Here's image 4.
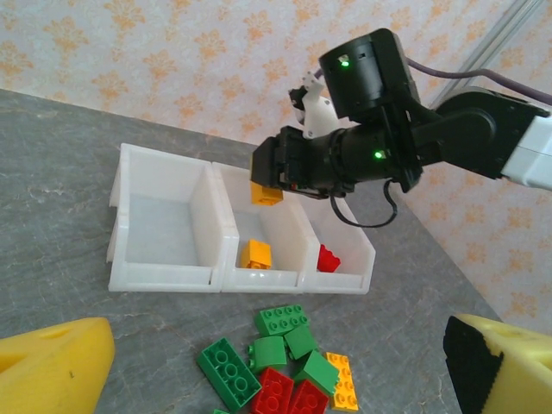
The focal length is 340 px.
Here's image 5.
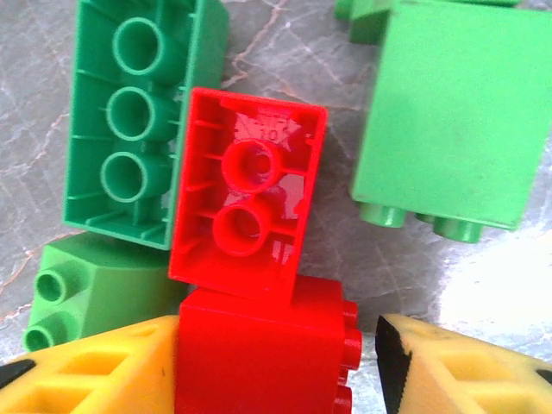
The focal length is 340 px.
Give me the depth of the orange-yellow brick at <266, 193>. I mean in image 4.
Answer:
Looks like 16.4 inches.
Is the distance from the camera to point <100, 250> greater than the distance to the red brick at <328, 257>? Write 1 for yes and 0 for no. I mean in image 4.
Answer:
0
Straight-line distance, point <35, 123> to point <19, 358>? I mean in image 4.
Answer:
Just about 20.9 inches.
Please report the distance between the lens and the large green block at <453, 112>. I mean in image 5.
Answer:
I'd estimate 2.5 inches.
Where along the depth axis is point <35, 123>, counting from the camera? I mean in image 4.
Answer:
19.2 inches.
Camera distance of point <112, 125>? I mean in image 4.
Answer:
Point <112, 125> sits about 22.4 inches away.
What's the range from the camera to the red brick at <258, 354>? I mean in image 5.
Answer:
Around 3.0 inches.
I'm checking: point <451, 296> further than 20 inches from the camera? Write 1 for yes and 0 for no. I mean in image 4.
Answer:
1
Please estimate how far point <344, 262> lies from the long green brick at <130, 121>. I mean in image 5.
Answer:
Around 2.9 inches.
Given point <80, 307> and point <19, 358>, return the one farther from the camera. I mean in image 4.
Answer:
Point <80, 307> is deeper.
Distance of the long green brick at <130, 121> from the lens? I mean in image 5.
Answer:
Depth: 3.6 inches.
